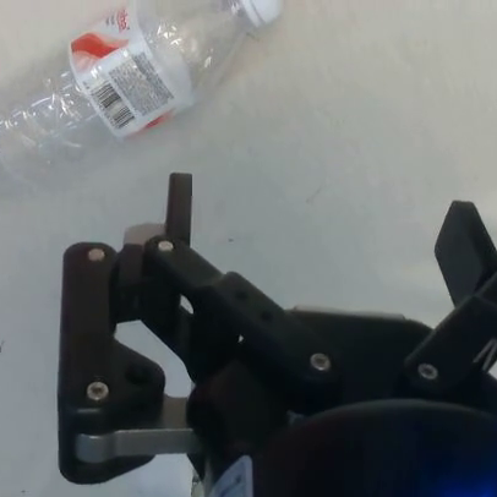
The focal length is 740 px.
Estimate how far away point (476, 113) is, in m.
0.524
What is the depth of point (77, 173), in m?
0.540
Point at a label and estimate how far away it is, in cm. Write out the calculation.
Location: (119, 74)
Endpoints: (83, 93), (153, 58)
Size in pixels = sqrt((153 - 83)^2 + (93 - 58)^2) = 78 px
True size ≈ 4.6 cm
Depth = focal length * true size / size in pixels = 740 * 4.6 / 78 = 43.6 cm
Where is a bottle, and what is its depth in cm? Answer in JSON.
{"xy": [148, 61], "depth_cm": 42.6}
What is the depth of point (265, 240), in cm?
58.8
